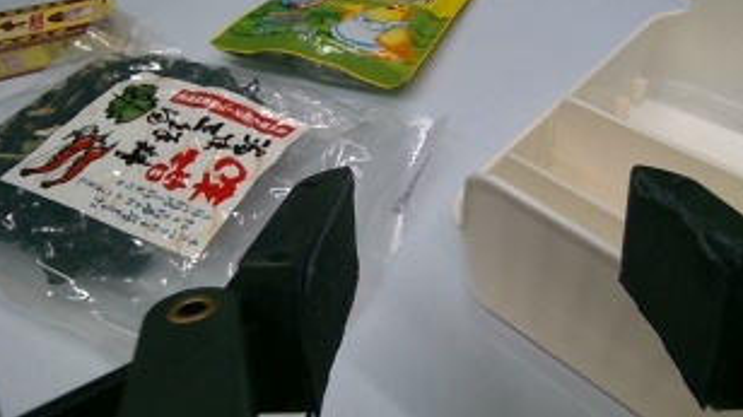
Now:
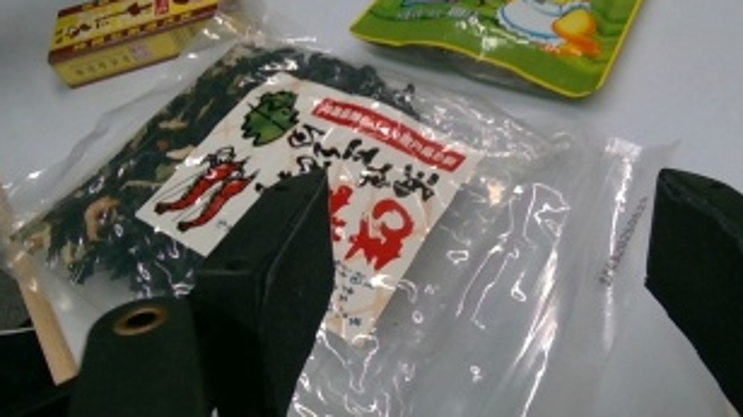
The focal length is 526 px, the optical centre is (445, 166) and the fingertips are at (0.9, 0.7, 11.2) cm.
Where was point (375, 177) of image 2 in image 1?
[218, 142]
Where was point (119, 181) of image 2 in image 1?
out of view
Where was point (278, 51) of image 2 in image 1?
[145, 57]
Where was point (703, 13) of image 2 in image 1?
[497, 32]
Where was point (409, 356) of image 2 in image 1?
[233, 263]
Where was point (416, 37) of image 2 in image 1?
[264, 46]
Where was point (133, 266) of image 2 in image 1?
out of view
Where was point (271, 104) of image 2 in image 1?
[134, 94]
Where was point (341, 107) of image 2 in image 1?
[195, 95]
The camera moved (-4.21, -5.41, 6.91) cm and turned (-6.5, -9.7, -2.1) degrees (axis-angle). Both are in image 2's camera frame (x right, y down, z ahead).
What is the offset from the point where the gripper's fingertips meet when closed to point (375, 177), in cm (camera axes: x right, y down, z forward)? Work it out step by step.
Match in image 1: (218, 142)
Lens distortion: small
With the camera's turn undone = (218, 142) rotated by (6.5, 9.7, 2.1) degrees = (317, 78)
Parallax in y = 78 − 177 = -99 px
Pixels from centre = 78 − 166 = -88 px
Depth = (focal length × move down − pixels from centre × move ahead) ÷ parallax = (526 × (-5.41) − (-88) × 6.91) ÷ (-99) = (-2845.66 − (-608.08)) ÷ (-99) = -2237.58 ÷ (-99) = 22.6 cm
Right of the camera = (x − centre x) × depth ÷ focal length = (375 − 445) × 22.6 ÷ 526 = -3.0 cm
Down from the camera = (y − centre y) × depth ÷ focal length = (177 − 166) × 22.6 ÷ 526 = 0.5 cm
From the fingertips = (right, down, depth) − fingertips = (-3.0, 0.5, 22.6) − (0.9, 0.7, 11.2) = (-3.9, -0.2, 11.4) cm
Would closing now pinch that exact spot? no
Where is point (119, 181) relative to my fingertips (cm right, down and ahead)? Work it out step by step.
Match in image 1: out of view, so can't triangulate
Depth ≈ 24.0 cm
Right of the camera = (x − centre x) × depth ÷ focal length = (119 − 445) × 24.0 ÷ 526 = -14.9 cm
Down from the camera = (y − centre y) × depth ÷ focal length = (181 − 166) × 24.0 ÷ 526 = 0.7 cm
From the fingertips = (right, down, depth) − fingertips = (-14.9, 0.7, 24.0) − (0.9, 0.7, 11.2) = (-15.8, 0.0, 12.8) cm
Would closing now pinch that exact spot? no
